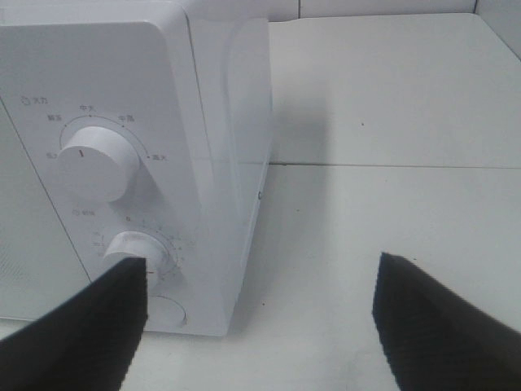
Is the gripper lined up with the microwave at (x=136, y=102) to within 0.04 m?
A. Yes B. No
B. No
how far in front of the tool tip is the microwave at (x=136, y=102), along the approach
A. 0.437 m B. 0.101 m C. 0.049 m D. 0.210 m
B. 0.101 m
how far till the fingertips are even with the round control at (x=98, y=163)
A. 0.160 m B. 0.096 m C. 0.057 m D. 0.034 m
B. 0.096 m
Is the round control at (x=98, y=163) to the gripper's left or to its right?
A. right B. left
B. left
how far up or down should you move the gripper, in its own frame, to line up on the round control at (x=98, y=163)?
up: 0.006 m
